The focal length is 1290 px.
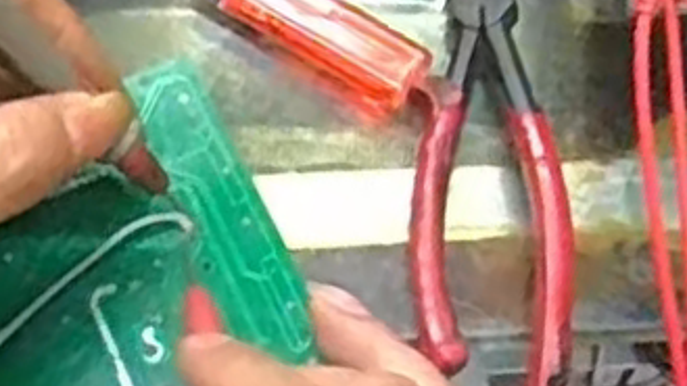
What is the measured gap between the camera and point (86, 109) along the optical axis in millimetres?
297

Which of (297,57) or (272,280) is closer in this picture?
(272,280)

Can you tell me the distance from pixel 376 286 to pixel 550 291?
0.05m

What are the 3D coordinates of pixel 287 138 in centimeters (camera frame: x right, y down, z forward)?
(-1.7, -1.6, 38.8)

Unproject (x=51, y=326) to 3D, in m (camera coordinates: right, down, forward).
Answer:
(-0.075, 0.034, 0.336)

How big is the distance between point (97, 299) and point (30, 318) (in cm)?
1.7

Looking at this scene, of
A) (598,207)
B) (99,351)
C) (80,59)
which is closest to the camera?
(80,59)

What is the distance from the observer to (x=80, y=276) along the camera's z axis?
13.43 inches

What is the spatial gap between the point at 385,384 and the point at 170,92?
0.12 m

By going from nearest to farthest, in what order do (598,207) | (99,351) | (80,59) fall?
(80,59) → (99,351) → (598,207)

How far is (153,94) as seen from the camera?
368 mm

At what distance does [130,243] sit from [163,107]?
0.143 ft

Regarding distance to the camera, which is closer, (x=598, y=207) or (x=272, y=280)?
(x=272, y=280)

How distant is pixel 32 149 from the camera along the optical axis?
0.920 feet

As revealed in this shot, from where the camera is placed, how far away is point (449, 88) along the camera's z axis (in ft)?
1.24

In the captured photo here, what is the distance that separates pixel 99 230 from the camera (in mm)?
348

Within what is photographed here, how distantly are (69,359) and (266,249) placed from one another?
0.06 m

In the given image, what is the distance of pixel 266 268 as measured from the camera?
1.134ft

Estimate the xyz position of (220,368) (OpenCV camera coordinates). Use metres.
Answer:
(-0.027, 0.038, 0.282)

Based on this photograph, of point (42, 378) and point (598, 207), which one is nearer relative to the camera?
point (42, 378)

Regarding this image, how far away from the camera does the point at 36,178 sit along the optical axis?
0.931 feet

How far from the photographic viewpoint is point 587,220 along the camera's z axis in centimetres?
38.4

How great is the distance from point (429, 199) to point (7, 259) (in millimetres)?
116
